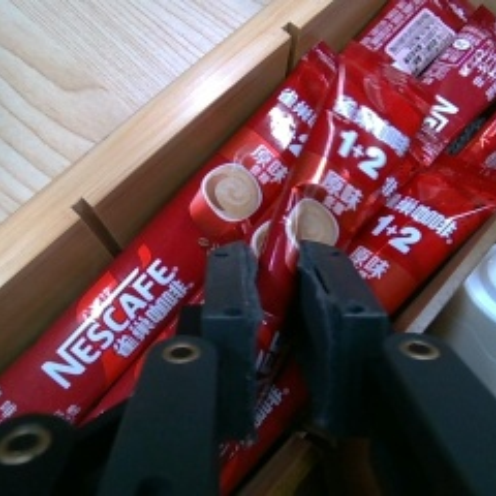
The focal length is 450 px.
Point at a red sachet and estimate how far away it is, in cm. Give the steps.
Position in the image: (482, 67)
Edge pixels: (432, 64), (480, 112)
Apparent size = √((480 − 432)² + (112 − 64)²) = 68 px
Actual size ≈ 2.1 cm
Distance = focal length × actual size ÷ apparent size = 450 × 2.1 ÷ 68 = 13.9 cm
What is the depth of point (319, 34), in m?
0.12
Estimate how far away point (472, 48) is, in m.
0.14
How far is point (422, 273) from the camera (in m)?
0.10
